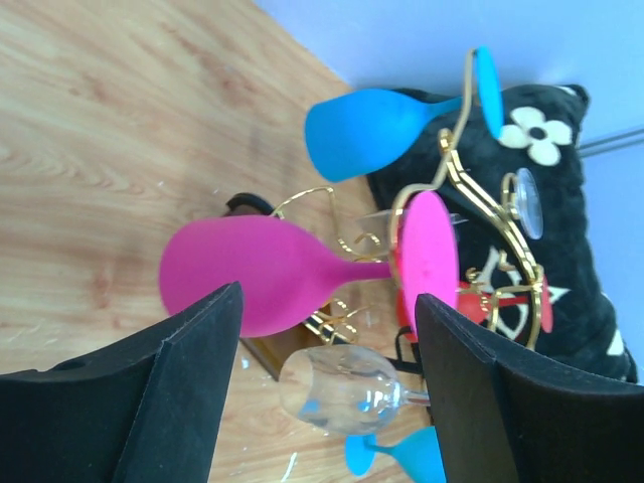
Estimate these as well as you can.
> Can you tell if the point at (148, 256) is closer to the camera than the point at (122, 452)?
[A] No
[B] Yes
A
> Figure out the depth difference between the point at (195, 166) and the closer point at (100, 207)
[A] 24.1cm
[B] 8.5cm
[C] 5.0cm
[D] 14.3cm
B
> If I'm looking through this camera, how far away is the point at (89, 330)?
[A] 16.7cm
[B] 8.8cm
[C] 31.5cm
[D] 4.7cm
C
